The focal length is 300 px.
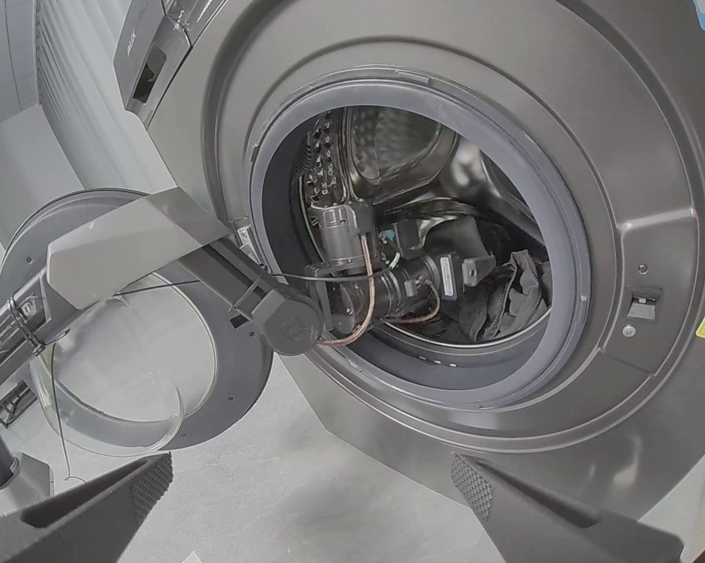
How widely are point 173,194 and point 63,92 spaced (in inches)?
106.59

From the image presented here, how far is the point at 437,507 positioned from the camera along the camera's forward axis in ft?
1.453

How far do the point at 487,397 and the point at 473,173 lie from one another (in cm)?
31.0

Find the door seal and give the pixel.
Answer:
[558,248]

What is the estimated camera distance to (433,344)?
14.87 inches

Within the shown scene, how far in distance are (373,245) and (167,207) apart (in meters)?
0.185

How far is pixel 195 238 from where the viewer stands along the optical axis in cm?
21.1

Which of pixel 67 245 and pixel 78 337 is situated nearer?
pixel 67 245

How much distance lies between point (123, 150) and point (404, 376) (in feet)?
6.675

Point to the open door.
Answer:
(133, 373)

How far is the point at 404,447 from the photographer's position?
43.2 cm

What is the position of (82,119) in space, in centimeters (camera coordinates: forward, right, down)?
(150.2, -191.4, -127.3)

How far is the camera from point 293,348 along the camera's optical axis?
0.863 feet

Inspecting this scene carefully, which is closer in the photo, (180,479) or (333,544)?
(333,544)

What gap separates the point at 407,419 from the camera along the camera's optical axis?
14.55 inches

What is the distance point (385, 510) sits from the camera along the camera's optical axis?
46.3cm

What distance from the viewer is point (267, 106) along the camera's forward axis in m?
0.217

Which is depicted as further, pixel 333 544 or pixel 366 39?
pixel 333 544

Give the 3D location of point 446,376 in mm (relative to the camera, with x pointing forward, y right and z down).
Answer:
(322, 108, 105)
